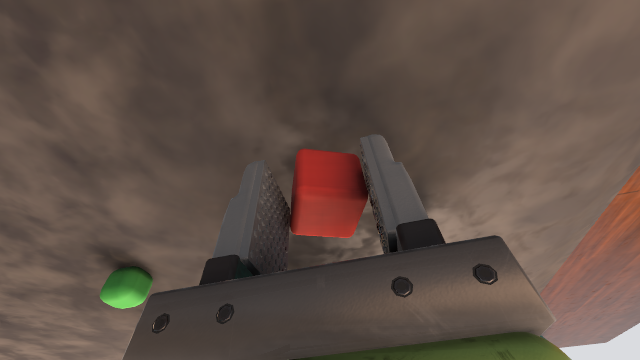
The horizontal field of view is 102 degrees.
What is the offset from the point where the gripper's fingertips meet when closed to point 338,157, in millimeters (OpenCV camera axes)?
(9, -10, 1)

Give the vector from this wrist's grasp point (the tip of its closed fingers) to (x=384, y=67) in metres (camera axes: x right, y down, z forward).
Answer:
(0.034, -0.059, 0.007)

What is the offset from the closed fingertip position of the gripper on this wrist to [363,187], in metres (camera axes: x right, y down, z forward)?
(0.019, 0.005, -0.012)

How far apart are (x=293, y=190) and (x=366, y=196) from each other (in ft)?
0.119

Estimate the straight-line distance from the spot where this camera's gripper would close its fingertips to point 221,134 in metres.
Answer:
0.074

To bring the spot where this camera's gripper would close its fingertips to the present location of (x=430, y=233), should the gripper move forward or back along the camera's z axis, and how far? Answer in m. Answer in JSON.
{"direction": "back", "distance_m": 0.060}

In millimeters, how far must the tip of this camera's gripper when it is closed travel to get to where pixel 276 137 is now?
51

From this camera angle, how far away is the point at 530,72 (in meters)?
0.144

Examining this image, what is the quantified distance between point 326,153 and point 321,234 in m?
0.041

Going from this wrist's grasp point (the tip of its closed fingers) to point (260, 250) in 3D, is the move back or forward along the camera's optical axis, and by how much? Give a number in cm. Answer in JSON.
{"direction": "back", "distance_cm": 3.8}

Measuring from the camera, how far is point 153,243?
0.771 ft

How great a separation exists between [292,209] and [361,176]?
1.44 inches

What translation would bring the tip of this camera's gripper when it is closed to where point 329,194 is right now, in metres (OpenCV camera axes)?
(0.004, 0.008, -0.017)

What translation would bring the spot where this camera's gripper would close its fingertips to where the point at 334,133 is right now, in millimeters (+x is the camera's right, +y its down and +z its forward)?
(9, -28, 34)

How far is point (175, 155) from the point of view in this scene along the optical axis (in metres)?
0.171

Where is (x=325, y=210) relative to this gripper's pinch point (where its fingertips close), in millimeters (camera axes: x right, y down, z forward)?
(2, 15, -12)

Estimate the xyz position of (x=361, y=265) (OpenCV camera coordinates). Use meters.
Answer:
(0.010, 0.021, 0.064)

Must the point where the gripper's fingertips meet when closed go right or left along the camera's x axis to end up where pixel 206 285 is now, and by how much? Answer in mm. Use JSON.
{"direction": "left", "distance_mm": 32}

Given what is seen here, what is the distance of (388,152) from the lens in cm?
10.4

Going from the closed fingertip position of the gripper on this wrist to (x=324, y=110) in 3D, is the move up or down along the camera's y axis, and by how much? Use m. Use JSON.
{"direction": "up", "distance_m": 0.040}
